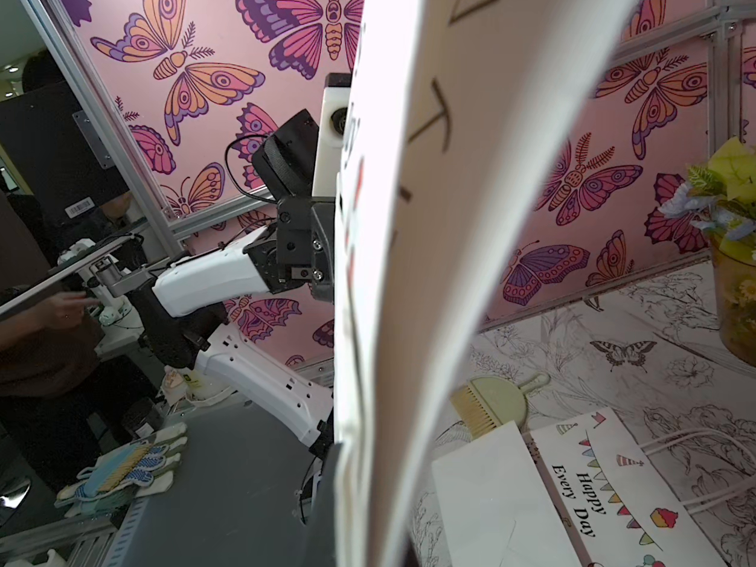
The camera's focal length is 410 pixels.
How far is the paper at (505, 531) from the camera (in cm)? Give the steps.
Physical size ≈ 13.7 cm
Opposite edges: (452, 555), (555, 510)
Size in the image = sqrt((555 - 452)^2 + (555 - 510)^2) = 112 px
Distance = focal length * physical size / size in the image = 410 * 13.7 / 112 = 50.2 cm
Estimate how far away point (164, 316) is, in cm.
54.1
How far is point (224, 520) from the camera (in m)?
0.668
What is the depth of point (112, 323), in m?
1.329
